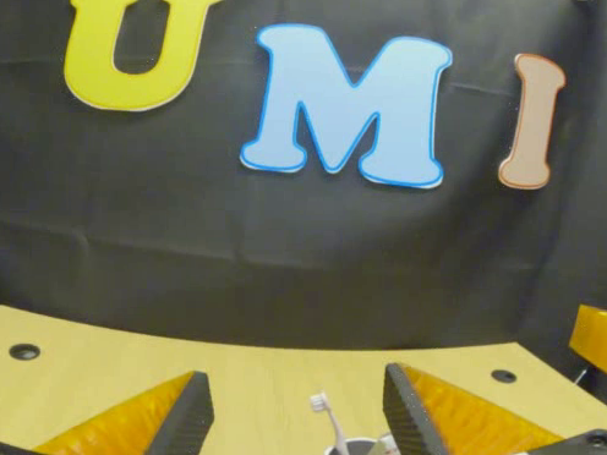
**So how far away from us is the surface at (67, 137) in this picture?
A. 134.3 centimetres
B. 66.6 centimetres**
B. 66.6 centimetres

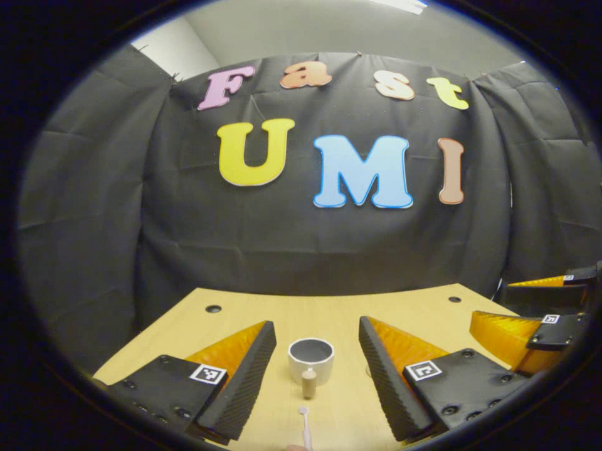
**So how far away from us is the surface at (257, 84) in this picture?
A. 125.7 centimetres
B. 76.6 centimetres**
B. 76.6 centimetres

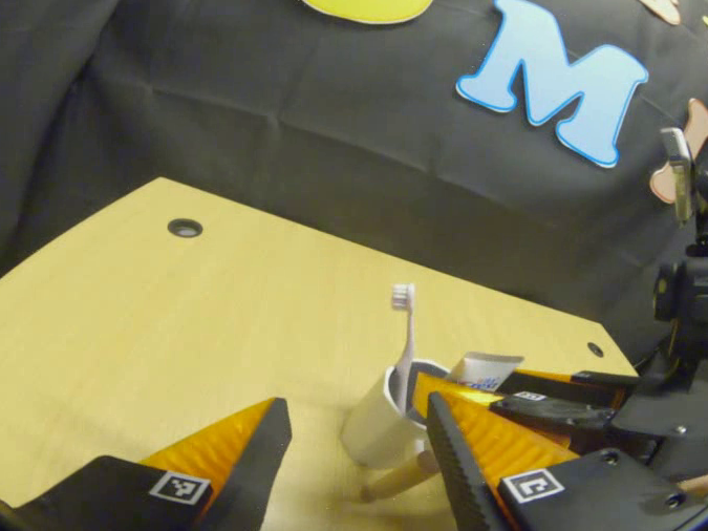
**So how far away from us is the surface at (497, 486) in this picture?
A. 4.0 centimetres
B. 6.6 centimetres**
B. 6.6 centimetres

